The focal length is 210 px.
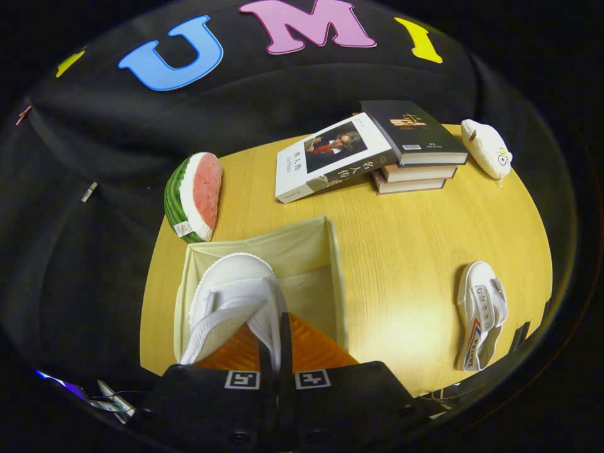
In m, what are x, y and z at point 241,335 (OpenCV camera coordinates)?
(-0.034, 0.074, 0.103)

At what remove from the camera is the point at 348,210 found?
1.383 ft

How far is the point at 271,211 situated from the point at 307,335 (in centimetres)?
38.5

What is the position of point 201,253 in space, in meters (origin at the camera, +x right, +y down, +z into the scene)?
(-0.142, 0.044, 0.267)

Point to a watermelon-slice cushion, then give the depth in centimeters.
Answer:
(195, 196), 41.2 centimeters

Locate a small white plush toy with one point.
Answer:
(487, 148)

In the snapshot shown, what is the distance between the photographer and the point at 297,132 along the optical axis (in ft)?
2.092

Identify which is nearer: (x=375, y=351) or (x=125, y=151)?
(x=375, y=351)

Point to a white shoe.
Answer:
(234, 296)

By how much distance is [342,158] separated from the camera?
37.3 cm

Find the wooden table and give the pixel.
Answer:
[410,251]

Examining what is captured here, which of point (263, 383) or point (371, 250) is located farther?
point (371, 250)

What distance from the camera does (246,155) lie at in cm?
61.4

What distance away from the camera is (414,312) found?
28.5cm

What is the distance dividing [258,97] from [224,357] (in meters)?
0.687

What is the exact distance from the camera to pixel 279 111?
0.560 meters

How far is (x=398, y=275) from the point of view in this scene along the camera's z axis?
32.8cm

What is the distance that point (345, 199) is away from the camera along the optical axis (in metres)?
0.438

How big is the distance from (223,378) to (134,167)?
2.895 ft

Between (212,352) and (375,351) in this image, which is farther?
(375,351)

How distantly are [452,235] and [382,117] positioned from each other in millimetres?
323

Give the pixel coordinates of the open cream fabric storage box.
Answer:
(331, 270)
